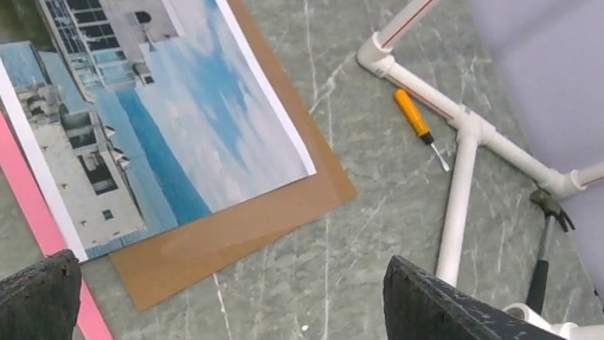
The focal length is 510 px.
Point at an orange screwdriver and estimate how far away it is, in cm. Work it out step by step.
Pixel: (402, 97)
Edge pixels: (397, 89), (447, 171)
Size in pixels = √((447 − 397)² + (171 − 89)²) = 96 px
True size ≈ 13.5 cm
Depth = focal length × true size / size in pixels = 510 × 13.5 / 96 = 71.7 cm
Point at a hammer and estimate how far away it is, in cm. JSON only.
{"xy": [540, 198], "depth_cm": 77.7}
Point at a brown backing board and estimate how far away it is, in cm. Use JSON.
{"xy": [174, 258], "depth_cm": 49.4}
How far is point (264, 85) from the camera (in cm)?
62.7
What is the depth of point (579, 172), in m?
0.764
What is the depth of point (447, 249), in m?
0.636
